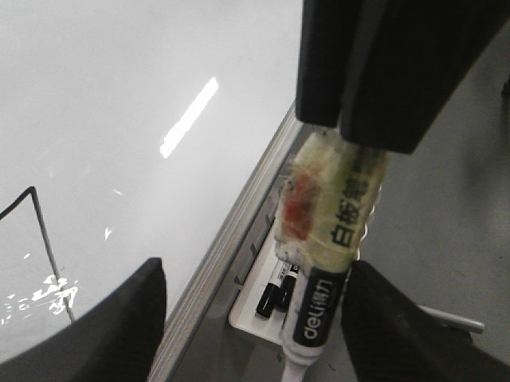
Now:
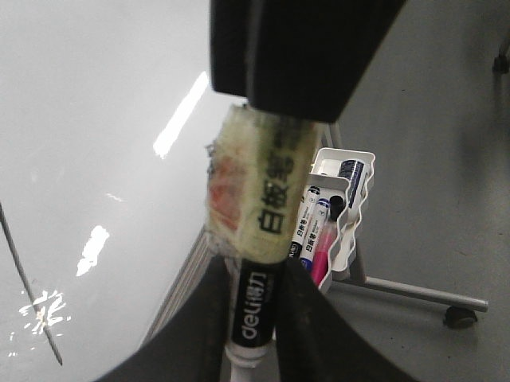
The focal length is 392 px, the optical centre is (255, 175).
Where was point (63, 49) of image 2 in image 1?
[101, 49]
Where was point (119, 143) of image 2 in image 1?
[148, 142]
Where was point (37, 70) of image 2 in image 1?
[76, 68]
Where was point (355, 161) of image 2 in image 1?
hidden
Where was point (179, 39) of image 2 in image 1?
[209, 46]
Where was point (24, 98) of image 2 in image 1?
[63, 93]
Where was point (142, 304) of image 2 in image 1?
hidden
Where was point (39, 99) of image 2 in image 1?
[77, 95]
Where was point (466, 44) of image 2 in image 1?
[477, 66]
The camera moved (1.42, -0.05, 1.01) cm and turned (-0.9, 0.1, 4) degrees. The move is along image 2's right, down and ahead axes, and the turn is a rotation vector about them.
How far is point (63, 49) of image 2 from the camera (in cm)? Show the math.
Match in image 1: (101, 49)
Lens distortion: small
Corrected for the turn = (101, 49) rotated by (0.9, -0.1, -4) degrees = (91, 53)
Parallax in x = 91 - 63 = 28 px
Pixels from centre = 91 - 255 = -164 px
Depth = (focal length * move right - pixels from centre * move ahead) / parallax = (392 * 1.42 - (-164) * 1.01) / 28 = (556.64 - (-165.64)) / 28 = 722.28 / 28 = 25.8 cm
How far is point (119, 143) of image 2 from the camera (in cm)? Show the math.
Match in image 1: (148, 142)
Lens distortion: small
Corrected for the turn = (148, 142) rotated by (0.9, -0.1, -4) degrees = (145, 143)
Parallax in x = 145 - 119 = 26 px
Pixels from centre = 145 - 255 = -110 px
Depth = (focal length * move right - pixels from centre * move ahead) / parallax = (392 * 1.42 - (-110) * 1.01) / 26 = (556.64 - (-111.1)) / 26 = 667.74 / 26 = 25.7 cm
